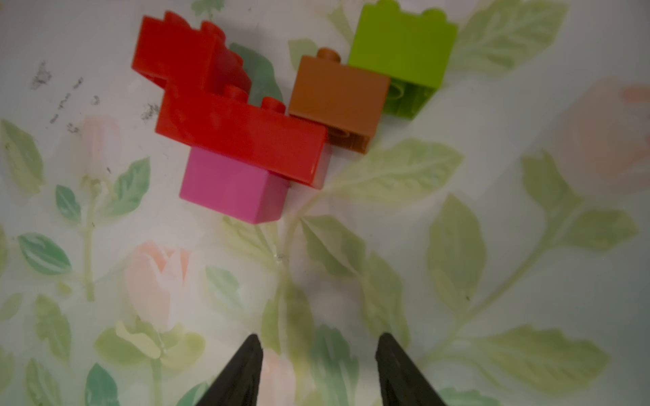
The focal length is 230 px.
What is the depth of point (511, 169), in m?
0.10
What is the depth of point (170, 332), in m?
0.12
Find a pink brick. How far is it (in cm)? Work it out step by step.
Pixel: (226, 185)
Endpoints: (225, 214), (243, 162)
Span in the image = sqrt((243 - 225)^2 + (214 - 162)^2) = 55 px
Actual span: about 2.0 cm
Distance from the camera = focal length * actual span / span in the image = 230 * 2.0 / 55 = 8.4 cm
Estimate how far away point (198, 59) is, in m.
0.09
